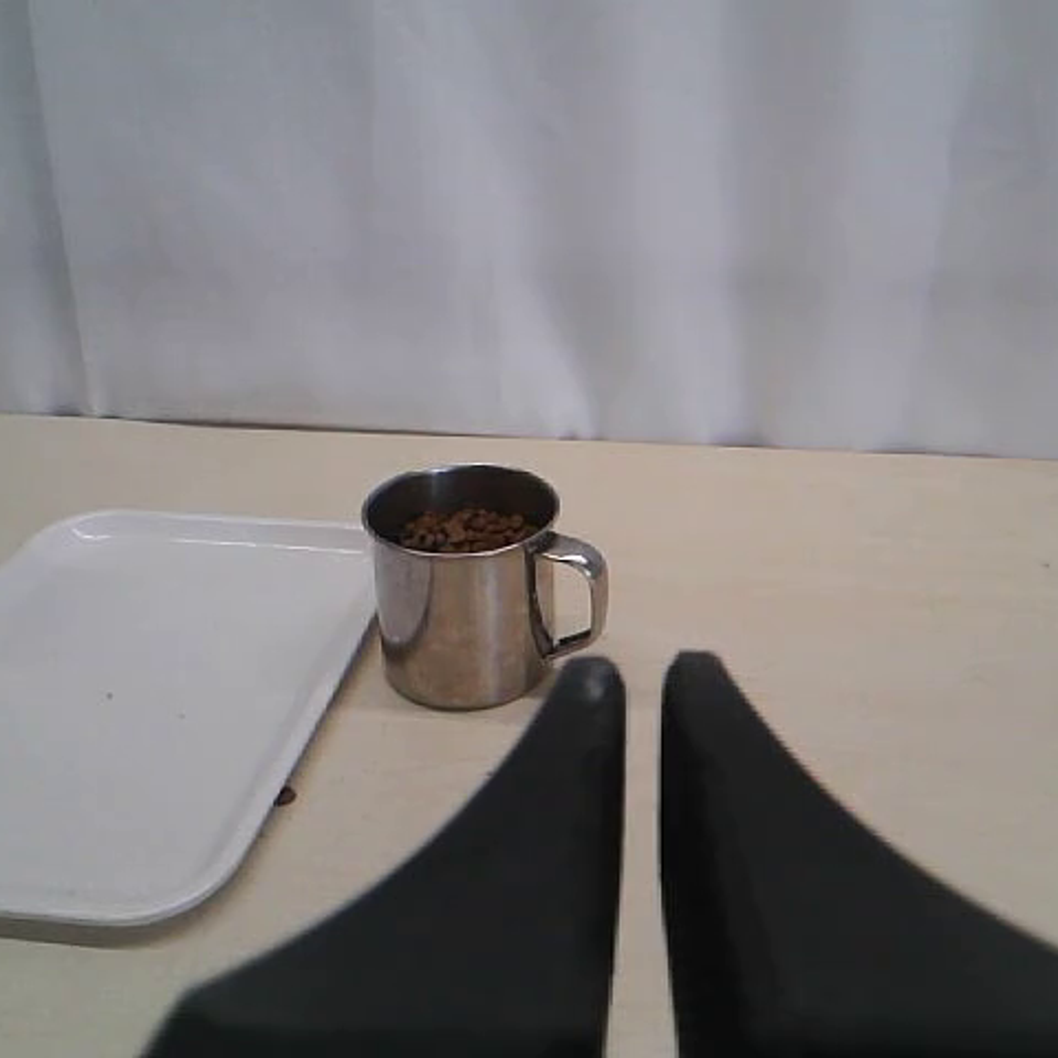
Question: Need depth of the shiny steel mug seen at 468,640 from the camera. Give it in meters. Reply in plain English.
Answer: In this image, the depth of the shiny steel mug seen at 468,640 is roughly 0.449 m.

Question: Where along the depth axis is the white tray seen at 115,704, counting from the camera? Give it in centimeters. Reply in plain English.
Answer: The distance from the camera to the white tray seen at 115,704 is 47.0 cm.

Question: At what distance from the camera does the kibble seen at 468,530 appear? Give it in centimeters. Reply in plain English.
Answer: Looking through the camera, the kibble seen at 468,530 is about 49.7 cm away.

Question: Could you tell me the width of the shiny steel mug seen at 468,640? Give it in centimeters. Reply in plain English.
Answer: For the shiny steel mug seen at 468,640, the width is 9.8 cm.

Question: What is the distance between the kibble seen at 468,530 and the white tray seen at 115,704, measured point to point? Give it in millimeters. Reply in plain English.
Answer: The white tray seen at 115,704 lies at a distance from the kibble seen at 468,530 of about 167 mm.

